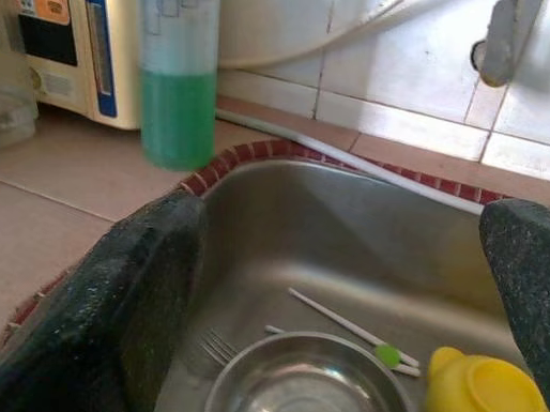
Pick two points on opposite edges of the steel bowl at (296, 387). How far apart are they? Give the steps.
Real size ≈ 15.4 cm
Opposite edges: (212, 387), (399, 387)
Size in pixels = 399 - 212 = 187 px
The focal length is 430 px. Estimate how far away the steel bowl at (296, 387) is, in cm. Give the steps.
Depth = focal length * real size / size in pixels = 430 * 15.4 / 187 = 35.4 cm
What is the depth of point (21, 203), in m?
0.295
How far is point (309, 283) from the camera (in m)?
0.475
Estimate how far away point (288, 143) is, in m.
0.441
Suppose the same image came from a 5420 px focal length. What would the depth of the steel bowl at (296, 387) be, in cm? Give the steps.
Depth = focal length * real size / size in pixels = 5420 * 15.4 / 187 = 446.4 cm
